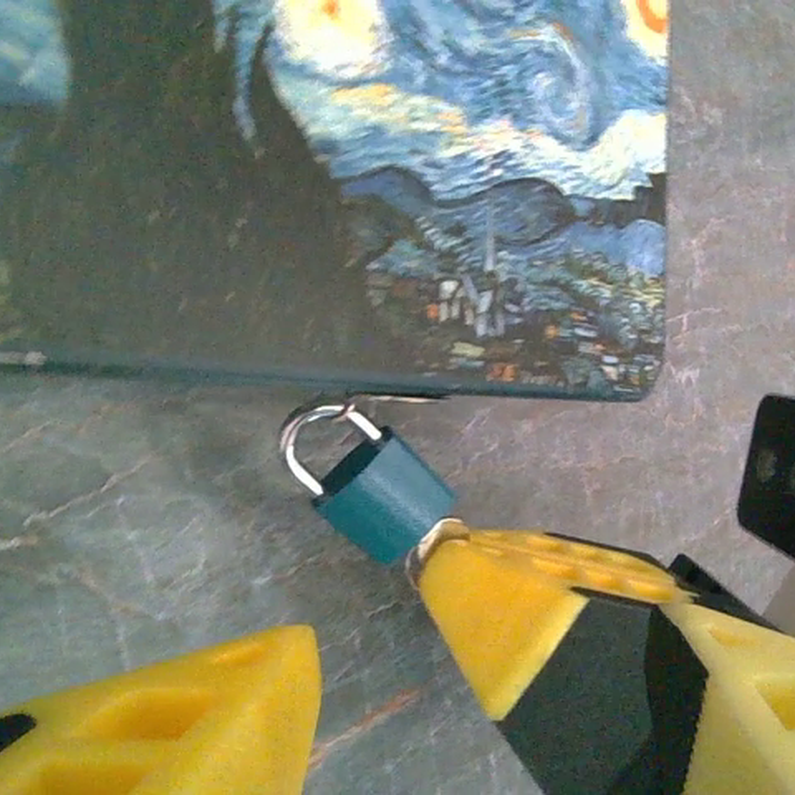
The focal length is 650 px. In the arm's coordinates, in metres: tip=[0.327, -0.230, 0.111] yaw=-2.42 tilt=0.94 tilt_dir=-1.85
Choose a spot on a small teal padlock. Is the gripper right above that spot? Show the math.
Small teal padlock: at (383, 497)
Spot straight below the gripper: (184, 544)
Offset right in the image ~ 0.024 m
Offset up in the image ~ 0.014 m
Image right, in the arm's axes = (cos(yaw), sin(yaw)) = (cos(-2.42), sin(-2.42)) = (-0.751, -0.661)
Image up, in the arm's axes = (-sin(yaw), cos(yaw)) = (0.661, -0.751)
Move = offset right * image right + offset up * image up = 0.024 * (-0.751, -0.661) + 0.014 * (0.661, -0.751) = (-0.009, -0.026) m
Goal = tip + move = (0.327, -0.230) + (-0.009, -0.026) = (0.318, -0.256) m
Distance to move = sqrt((-0.009)**2 + (-0.026)**2) = 0.028 m
Lined up (within 0.02 m)? 0.028 >= 0.02, so no
